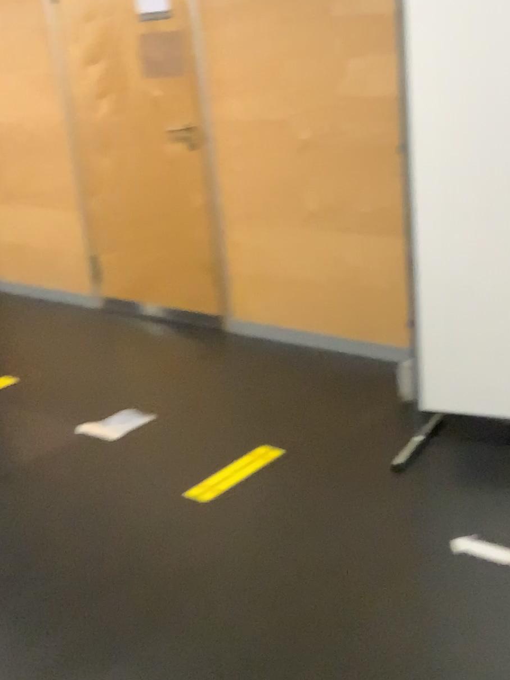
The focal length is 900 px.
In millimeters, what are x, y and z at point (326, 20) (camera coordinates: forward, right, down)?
(3700, 297, -1329)

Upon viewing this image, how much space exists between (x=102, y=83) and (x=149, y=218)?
2.35 feet

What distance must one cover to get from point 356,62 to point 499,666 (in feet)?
8.25

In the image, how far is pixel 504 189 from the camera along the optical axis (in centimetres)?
275

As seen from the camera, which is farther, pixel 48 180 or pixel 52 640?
pixel 48 180

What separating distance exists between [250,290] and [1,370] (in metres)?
1.24

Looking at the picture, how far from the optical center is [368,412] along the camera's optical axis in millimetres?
3488

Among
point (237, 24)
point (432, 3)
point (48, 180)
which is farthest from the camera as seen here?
point (48, 180)

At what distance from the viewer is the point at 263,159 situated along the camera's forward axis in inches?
163

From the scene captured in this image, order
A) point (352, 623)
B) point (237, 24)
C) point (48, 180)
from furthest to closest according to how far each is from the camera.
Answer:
point (48, 180) > point (237, 24) > point (352, 623)

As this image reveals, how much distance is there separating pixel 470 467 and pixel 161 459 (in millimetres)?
1087

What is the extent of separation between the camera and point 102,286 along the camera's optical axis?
493cm

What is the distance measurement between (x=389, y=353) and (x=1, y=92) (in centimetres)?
267

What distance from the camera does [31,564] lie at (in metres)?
2.72

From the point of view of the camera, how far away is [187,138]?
4.34 m

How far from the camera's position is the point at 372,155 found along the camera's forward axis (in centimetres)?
381

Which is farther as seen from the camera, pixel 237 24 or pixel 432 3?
pixel 237 24

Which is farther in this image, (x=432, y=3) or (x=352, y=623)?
(x=432, y=3)

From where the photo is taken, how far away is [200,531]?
2783 millimetres

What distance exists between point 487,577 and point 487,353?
822mm

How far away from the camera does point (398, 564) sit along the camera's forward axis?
2514 mm

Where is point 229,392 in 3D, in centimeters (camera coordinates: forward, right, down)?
(381, -11, 22)

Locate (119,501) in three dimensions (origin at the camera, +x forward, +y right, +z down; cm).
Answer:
(302, -44, 53)
